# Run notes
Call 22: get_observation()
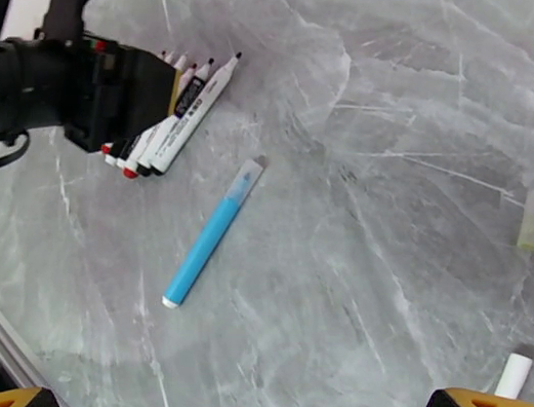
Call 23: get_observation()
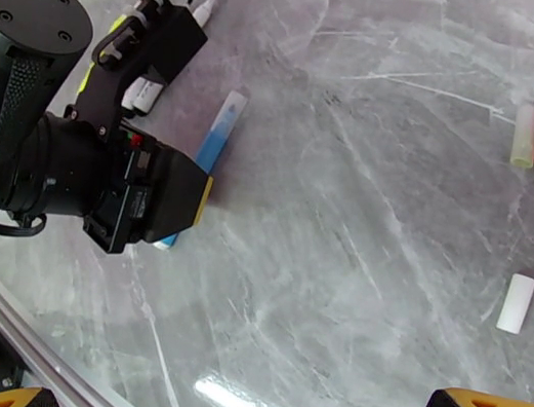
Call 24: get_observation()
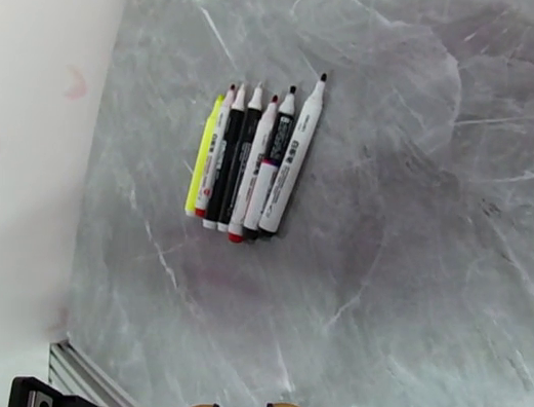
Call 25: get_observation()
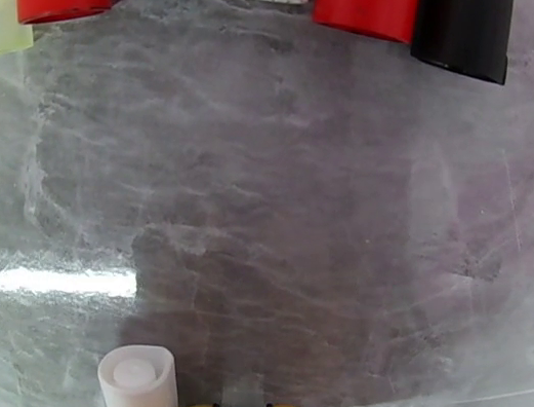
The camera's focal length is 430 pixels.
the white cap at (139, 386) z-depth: 79 mm
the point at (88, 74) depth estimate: 68 mm
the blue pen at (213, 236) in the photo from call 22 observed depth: 336 mm
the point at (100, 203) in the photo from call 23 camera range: 240 mm
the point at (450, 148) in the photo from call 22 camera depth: 278 mm
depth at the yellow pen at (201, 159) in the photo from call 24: 419 mm
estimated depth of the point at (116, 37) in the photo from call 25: 66 mm
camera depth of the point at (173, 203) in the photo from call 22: 381 mm
